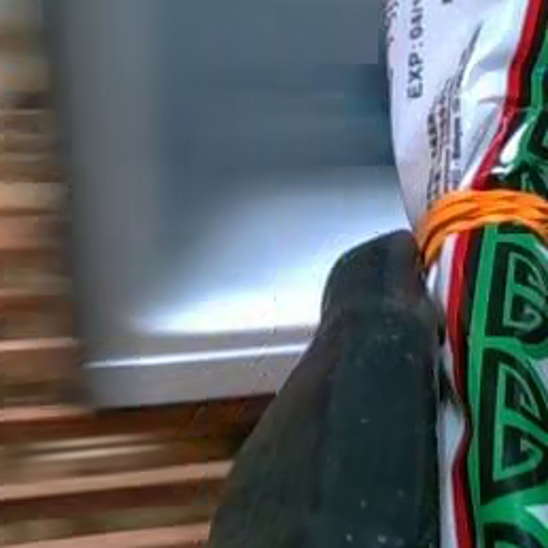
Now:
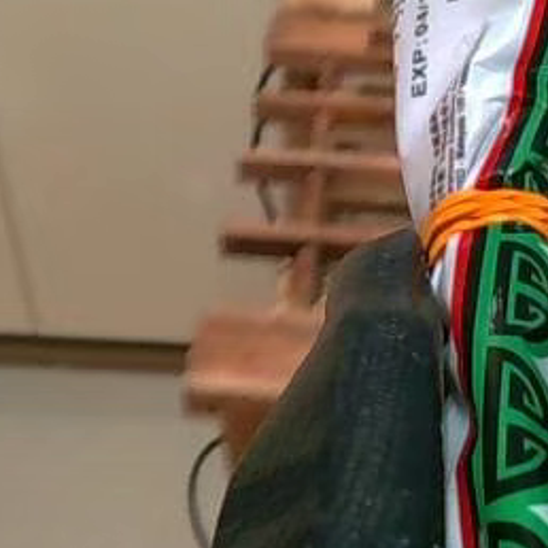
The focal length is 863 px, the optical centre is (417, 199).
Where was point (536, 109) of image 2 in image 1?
moved
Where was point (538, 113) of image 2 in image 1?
moved
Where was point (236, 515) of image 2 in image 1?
on the gripper
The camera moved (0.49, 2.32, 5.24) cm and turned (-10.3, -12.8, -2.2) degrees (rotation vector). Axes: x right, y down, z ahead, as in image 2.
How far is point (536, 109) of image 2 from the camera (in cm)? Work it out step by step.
In image 1: it moved, so can't triangulate
Depth ~ 9.5 cm
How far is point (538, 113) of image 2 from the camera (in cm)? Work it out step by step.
In image 1: it moved, so can't triangulate
Depth ~ 9.5 cm
